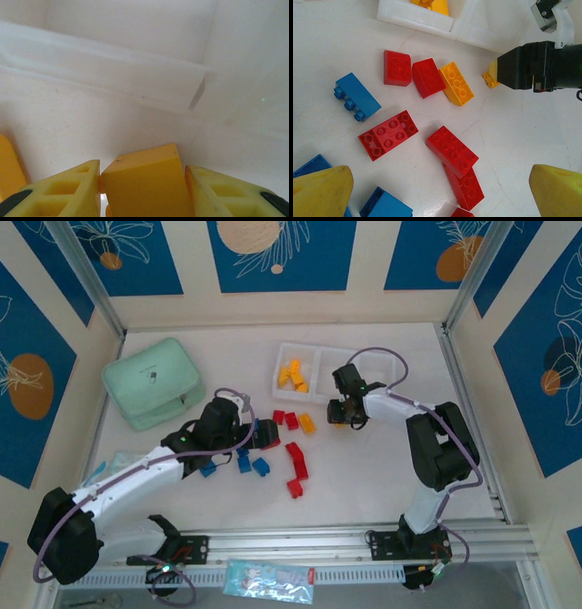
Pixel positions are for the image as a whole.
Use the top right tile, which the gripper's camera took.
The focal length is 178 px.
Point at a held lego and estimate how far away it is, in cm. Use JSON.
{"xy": [489, 80], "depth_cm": 31.8}
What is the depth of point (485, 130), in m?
0.30
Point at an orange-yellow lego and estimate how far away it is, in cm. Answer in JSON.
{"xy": [458, 83], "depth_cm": 27.1}
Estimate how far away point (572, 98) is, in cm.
49.7
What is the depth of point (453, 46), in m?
0.31
